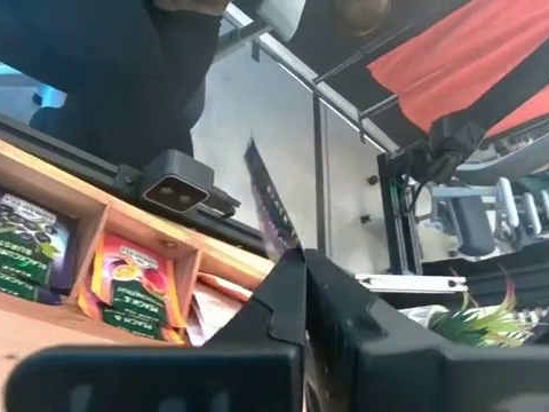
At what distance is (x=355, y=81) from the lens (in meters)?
2.62

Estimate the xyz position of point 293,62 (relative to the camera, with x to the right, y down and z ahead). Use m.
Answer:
(0.118, -0.915, 2.376)

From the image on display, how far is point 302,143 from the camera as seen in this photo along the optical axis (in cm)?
216.9

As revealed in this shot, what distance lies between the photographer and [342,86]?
2658mm

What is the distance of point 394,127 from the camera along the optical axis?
306.2 centimetres

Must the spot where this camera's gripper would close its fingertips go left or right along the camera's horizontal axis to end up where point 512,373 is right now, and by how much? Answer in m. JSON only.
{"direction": "right", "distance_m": 0.017}

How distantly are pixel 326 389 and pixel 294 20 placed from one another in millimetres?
765

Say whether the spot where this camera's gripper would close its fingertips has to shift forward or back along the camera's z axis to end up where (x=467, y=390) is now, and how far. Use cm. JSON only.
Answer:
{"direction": "back", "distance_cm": 7.2}

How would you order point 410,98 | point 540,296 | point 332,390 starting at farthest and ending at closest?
1. point 410,98
2. point 540,296
3. point 332,390

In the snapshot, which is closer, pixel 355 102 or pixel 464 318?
pixel 464 318

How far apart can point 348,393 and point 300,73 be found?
254.8cm

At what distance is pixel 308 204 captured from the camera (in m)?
2.02

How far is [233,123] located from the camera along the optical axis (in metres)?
1.76

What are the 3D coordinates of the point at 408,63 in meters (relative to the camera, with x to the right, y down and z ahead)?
(0.869, -0.924, 2.439)

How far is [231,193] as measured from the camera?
1596 mm

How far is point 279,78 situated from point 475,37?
3.875 feet

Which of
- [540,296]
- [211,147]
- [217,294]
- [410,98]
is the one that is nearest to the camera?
[217,294]

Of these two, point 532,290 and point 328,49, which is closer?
point 532,290

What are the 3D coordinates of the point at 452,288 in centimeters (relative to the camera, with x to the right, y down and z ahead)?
(24.2, 11.3, 51.6)

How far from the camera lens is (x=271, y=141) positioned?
1.94m

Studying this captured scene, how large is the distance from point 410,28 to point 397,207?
193.8 centimetres

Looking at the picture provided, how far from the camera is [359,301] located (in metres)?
0.07

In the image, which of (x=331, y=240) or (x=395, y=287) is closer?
(x=395, y=287)

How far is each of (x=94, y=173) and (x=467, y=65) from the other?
270.1 cm

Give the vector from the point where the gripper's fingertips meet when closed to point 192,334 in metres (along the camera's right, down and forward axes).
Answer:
(-0.062, 0.070, 0.144)

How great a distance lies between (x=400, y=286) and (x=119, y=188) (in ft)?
1.30

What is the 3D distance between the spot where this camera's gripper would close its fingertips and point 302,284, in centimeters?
3.0
